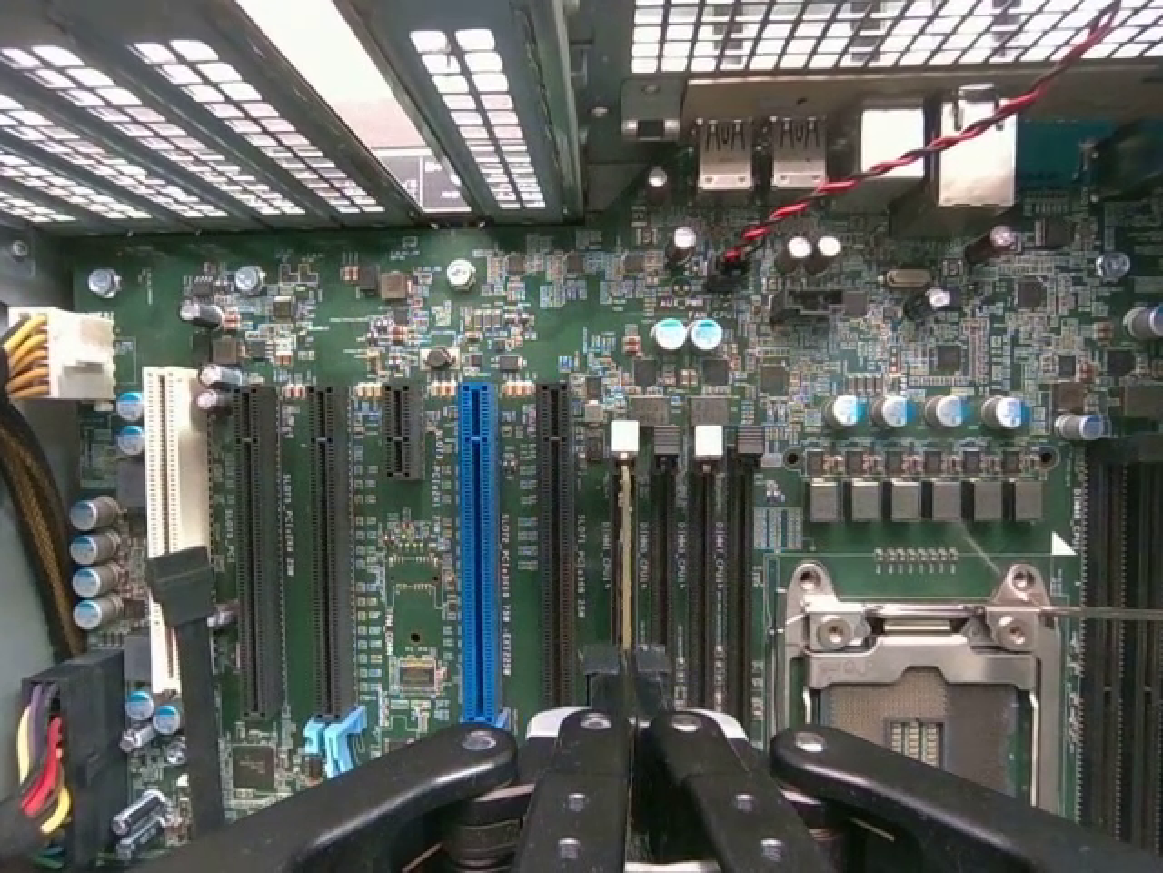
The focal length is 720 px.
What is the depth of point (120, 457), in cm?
20.1
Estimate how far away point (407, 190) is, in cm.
17.1
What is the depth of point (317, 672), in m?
0.195
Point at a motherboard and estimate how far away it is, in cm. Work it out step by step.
Location: (469, 455)
Edges: (119, 520), (1091, 490)
Span in the image = √((1091 − 119)² + (520 − 490)²) = 972 px
True span ≈ 26.9 cm
Distance = focal length × true span ÷ span in the image = 720 × 26.9 ÷ 972 = 19.9 cm
